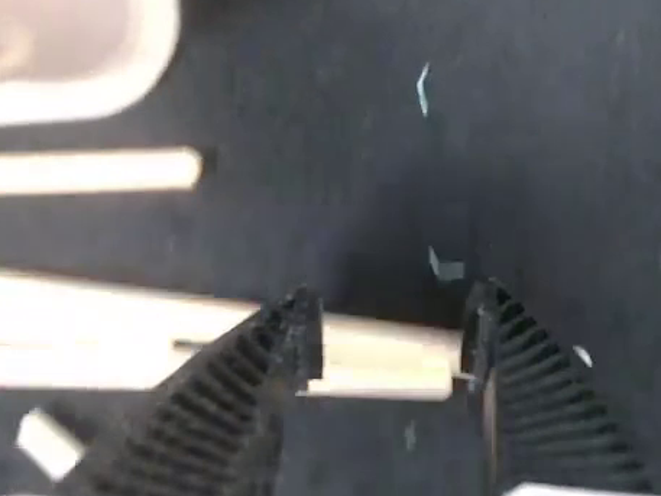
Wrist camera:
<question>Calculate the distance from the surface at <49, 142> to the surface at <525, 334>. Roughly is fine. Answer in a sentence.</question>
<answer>The distance is about 100 millimeters.</answer>
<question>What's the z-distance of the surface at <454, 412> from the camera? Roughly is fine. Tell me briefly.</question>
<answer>About 141 millimeters.</answer>
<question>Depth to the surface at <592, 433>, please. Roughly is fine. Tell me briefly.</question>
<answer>Maybe 90 millimeters.</answer>
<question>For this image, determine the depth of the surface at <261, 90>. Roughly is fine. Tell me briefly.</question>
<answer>131 millimeters or so.</answer>
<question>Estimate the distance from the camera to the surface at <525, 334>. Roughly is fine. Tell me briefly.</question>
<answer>109 millimeters from the camera.</answer>
